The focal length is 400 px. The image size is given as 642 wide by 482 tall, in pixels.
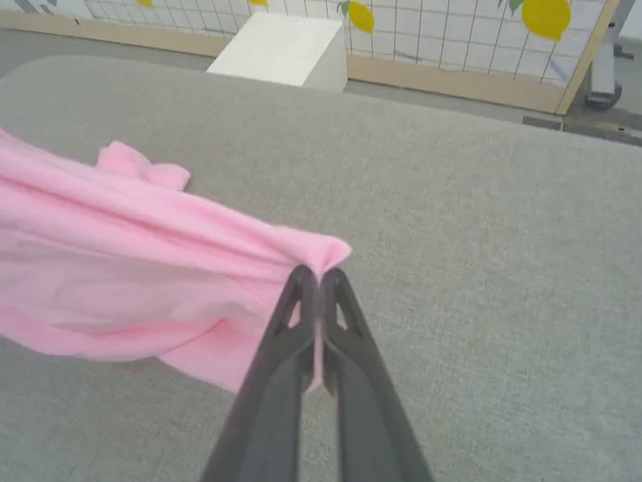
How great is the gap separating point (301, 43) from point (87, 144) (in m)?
0.517

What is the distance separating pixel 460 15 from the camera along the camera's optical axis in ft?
2.193

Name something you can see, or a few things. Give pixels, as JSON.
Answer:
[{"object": "garment", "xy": [30, 249]}]

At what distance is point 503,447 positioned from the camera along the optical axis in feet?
0.677

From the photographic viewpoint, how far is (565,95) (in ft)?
2.319

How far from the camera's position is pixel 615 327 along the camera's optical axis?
9.11 inches

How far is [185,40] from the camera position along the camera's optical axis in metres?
0.971

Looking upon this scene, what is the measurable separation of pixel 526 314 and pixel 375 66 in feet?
2.323

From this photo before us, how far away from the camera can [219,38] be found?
3.028ft

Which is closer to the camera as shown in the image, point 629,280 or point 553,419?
point 553,419

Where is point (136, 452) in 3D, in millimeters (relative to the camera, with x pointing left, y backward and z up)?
(107, -222, -123)

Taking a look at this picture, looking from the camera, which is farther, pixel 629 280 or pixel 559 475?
pixel 629 280

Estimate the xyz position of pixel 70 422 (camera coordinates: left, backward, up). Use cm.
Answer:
(15.6, -23.5, -11.3)

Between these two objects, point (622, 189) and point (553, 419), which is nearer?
point (553, 419)

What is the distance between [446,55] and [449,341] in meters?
0.664

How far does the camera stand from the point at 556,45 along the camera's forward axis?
64.5 cm

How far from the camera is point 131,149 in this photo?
0.323 meters

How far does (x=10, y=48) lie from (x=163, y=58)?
0.615 meters
